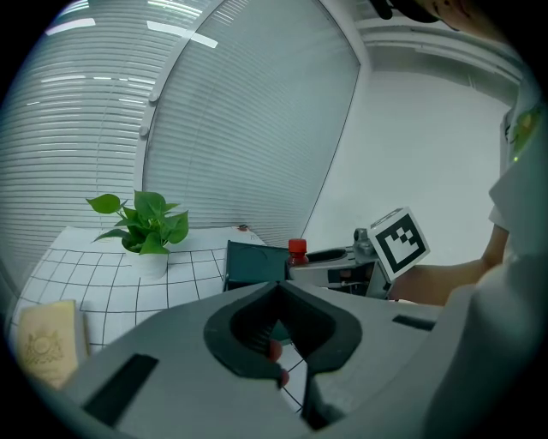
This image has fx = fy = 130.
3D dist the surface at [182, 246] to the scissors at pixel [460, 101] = Not in frame
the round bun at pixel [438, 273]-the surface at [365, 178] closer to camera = Not in this picture
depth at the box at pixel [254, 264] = 31.8 centimetres
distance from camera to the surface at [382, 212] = 69.3 centimetres
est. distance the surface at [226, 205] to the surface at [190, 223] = 17.7 centimetres
